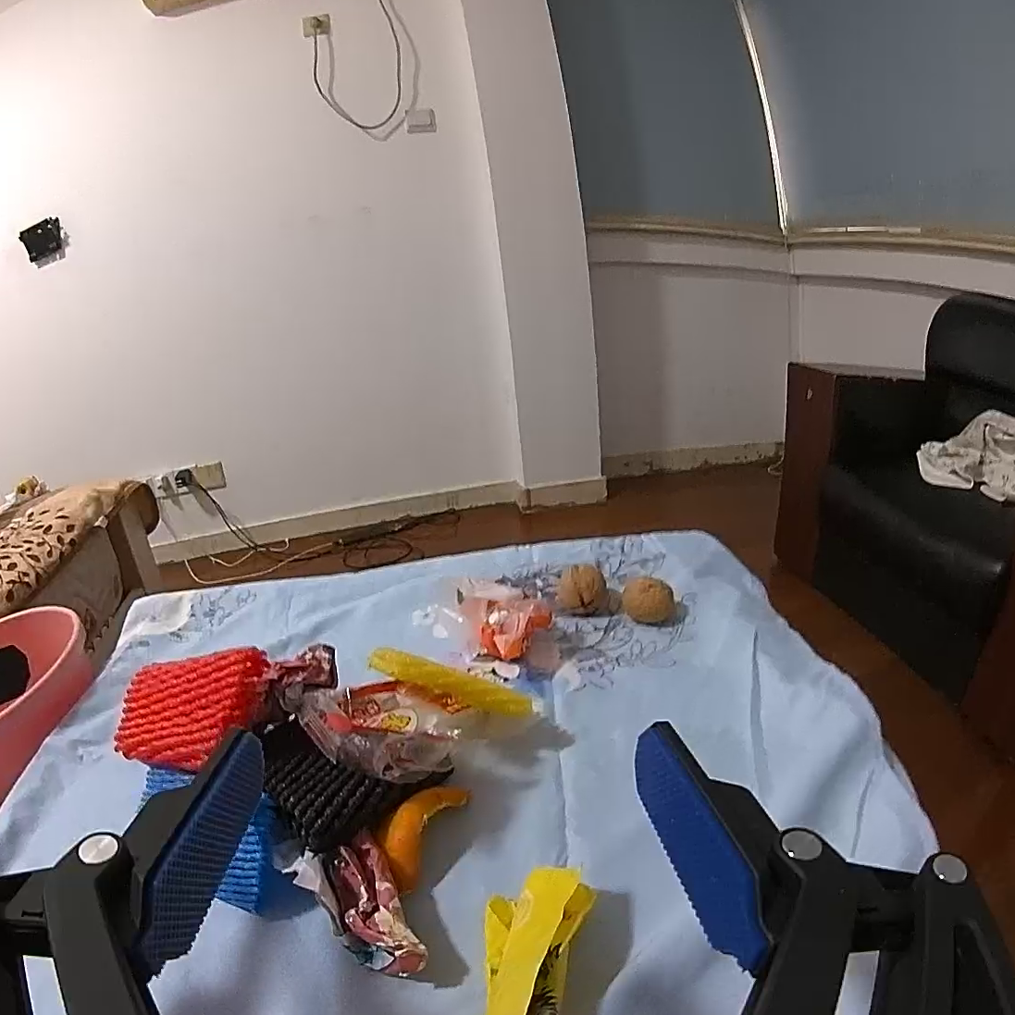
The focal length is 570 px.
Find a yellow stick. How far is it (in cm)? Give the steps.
Position in the image: (453, 686)
Edge pixels: (371, 653), (531, 713)
Apparent size = √((531 - 371)² + (713 - 653)²) = 171 px
Real size ≈ 8.8 cm
Depth = focal length × real size / apparent size = 570 × 8.8 / 171 = 29.3 cm
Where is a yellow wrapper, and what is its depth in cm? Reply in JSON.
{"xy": [532, 964], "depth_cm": 15.2}
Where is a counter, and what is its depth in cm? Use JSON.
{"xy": [782, 696], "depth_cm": 28.0}
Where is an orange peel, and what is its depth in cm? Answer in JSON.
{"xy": [414, 822], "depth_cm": 23.1}
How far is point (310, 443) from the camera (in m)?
1.780
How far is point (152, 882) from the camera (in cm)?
6.5
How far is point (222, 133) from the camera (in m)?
1.252
